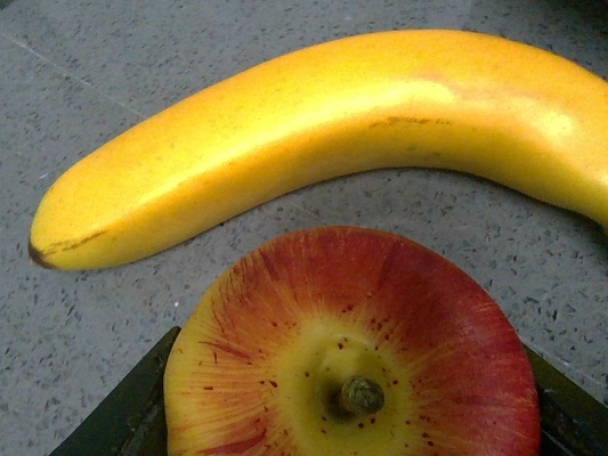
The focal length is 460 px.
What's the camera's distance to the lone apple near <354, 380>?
approximately 2.7 inches
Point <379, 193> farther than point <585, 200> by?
approximately 1.3 inches
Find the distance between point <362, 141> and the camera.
approximately 5.3 inches
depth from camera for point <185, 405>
approximately 2.7 inches
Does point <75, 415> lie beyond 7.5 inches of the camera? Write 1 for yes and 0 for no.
0
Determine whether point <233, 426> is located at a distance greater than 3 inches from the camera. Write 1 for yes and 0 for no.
0
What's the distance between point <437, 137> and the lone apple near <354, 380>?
approximately 3.4 inches
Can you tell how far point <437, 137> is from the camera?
approximately 5.3 inches
